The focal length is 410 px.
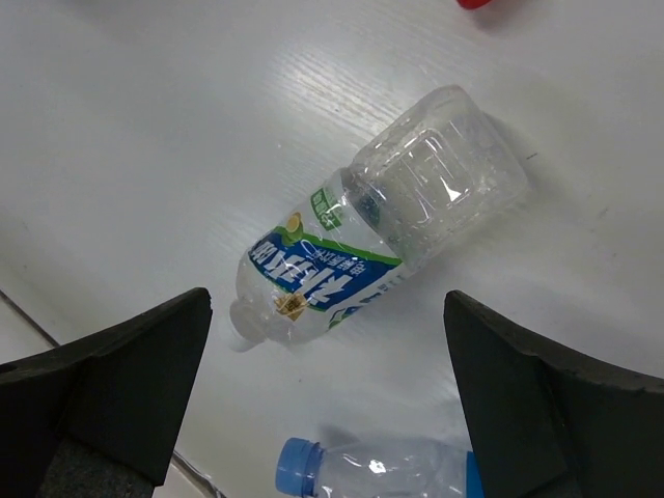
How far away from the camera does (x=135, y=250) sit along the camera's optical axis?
33.5cm

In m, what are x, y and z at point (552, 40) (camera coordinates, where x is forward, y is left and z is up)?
(0.209, -0.109, 0.106)

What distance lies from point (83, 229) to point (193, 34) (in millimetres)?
195

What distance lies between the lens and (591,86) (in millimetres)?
205

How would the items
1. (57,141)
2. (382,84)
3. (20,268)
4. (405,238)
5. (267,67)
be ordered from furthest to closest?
(20,268), (57,141), (267,67), (382,84), (405,238)

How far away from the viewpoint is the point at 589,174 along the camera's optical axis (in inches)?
8.30

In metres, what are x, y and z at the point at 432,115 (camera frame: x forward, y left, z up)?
(0.177, -0.039, 0.057)

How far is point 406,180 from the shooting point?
0.183 m

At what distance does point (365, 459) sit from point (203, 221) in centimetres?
19.9

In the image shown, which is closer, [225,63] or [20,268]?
[225,63]

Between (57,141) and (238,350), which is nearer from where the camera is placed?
(238,350)

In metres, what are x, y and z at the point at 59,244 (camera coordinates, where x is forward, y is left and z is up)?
(0.370, 0.258, 0.002)

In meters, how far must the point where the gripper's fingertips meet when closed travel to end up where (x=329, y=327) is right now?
0.078

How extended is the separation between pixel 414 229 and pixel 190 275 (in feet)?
0.658

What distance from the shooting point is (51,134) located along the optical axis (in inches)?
13.98

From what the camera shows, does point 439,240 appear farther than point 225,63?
No

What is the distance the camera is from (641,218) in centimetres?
20.5

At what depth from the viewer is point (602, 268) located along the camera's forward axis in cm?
21.4

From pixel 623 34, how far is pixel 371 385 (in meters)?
0.242

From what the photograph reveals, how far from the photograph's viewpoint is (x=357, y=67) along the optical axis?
0.248 metres

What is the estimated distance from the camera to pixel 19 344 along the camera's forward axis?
0.407m

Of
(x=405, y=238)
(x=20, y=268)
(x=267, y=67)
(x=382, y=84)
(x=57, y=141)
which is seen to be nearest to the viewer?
(x=405, y=238)

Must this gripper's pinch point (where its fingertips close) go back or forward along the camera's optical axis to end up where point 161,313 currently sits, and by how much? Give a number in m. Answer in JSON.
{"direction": "back", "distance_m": 0.034}

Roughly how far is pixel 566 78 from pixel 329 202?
140 mm

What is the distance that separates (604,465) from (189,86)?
12.43 inches

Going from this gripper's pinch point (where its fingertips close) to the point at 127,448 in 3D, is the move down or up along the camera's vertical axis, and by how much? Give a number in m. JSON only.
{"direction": "down", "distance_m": 0.028}

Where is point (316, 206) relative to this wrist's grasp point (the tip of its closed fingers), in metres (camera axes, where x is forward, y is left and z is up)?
(0.052, 0.006, 0.038)
